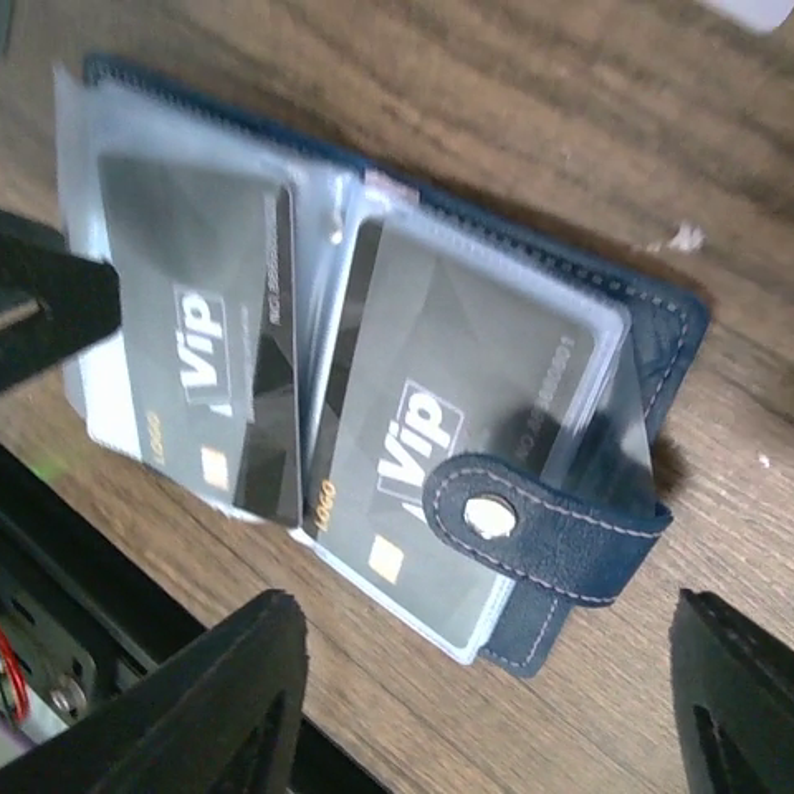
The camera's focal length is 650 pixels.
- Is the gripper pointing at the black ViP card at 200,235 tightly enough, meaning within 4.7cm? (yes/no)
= no
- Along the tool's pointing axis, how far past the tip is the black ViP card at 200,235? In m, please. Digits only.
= 0.071
